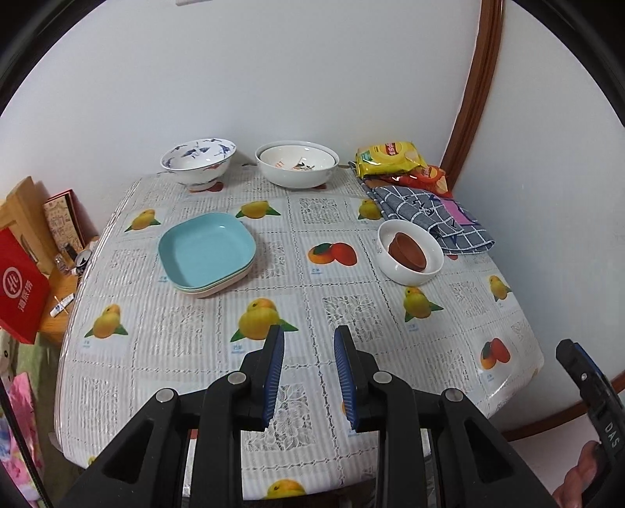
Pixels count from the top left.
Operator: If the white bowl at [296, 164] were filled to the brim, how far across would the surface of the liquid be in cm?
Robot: 18.5cm
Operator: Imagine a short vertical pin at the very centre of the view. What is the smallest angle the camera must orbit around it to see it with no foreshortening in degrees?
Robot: 46°
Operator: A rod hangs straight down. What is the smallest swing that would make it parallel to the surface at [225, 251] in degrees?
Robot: 84°
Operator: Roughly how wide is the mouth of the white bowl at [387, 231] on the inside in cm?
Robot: 11.5cm
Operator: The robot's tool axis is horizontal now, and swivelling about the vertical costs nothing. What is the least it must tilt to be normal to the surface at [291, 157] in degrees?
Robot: 39°
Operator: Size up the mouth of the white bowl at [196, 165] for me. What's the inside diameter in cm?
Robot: 16.6cm
